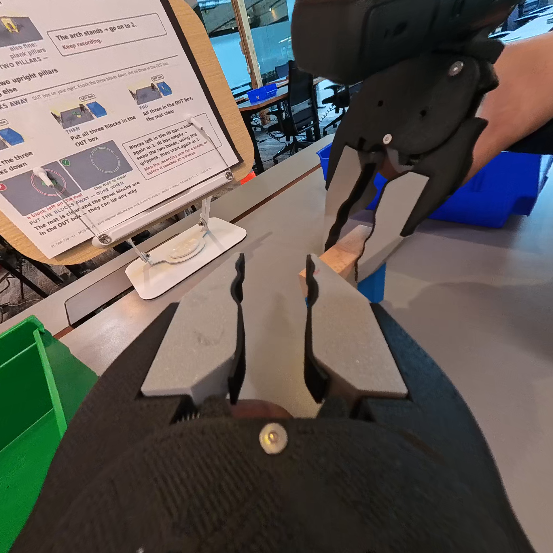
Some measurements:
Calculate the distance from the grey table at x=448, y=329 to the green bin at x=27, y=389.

17.5 inches

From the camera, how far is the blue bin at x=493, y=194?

11.2 inches

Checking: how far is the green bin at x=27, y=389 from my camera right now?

9.8 inches

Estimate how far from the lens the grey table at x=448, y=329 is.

9.1 inches

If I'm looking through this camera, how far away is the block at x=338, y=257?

8.3 inches

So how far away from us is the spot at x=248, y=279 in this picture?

14.3 inches

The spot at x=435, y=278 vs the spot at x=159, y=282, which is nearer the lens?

The spot at x=435, y=278

